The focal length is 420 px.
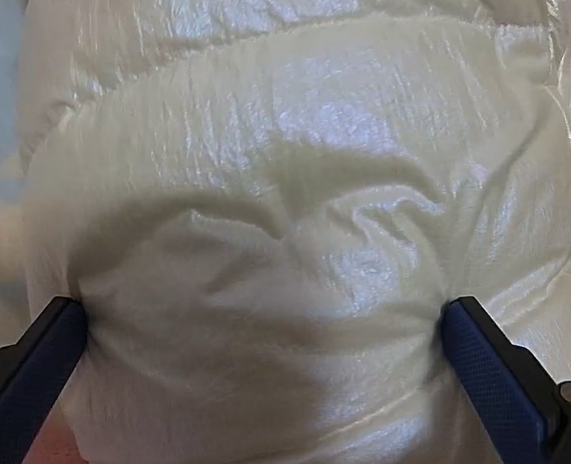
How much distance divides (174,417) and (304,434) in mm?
30

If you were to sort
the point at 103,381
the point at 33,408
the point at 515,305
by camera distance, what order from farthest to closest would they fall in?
the point at 515,305, the point at 103,381, the point at 33,408

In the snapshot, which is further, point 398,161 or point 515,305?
point 515,305

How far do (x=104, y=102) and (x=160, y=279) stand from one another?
0.148 feet

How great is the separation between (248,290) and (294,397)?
0.086 ft

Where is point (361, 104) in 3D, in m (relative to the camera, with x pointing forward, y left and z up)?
(0.097, -0.019, 0.030)

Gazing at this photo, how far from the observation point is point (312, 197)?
0.094 m

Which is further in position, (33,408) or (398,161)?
(398,161)

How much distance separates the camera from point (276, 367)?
88 millimetres

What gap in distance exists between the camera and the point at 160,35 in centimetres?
9.0

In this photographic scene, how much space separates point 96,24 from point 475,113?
10.7 centimetres

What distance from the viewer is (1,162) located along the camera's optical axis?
0.150 m

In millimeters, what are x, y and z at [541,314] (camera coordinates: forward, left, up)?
(121, -86, -30)

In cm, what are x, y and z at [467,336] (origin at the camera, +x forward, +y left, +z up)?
(9.5, -4.5, -2.7)

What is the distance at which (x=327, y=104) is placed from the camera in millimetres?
95

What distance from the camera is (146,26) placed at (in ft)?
0.296

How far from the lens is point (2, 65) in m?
0.156

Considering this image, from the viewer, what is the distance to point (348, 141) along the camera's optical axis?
94 millimetres

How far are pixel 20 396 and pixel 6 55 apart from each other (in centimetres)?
17.1

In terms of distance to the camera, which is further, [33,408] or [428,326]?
[428,326]

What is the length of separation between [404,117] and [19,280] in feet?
0.502

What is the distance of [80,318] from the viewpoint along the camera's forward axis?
9.3 centimetres

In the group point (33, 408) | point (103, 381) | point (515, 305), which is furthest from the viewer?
point (515, 305)
